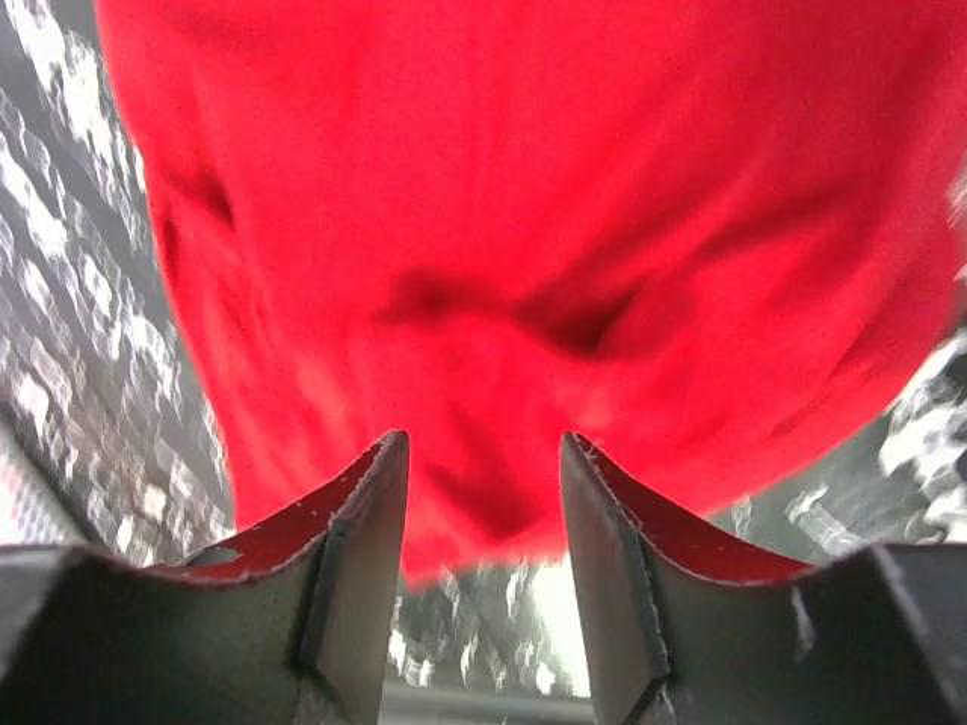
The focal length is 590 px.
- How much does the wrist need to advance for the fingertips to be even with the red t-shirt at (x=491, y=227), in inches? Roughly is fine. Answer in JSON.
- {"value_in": 5}
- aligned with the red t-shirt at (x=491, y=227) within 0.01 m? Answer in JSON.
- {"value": false}
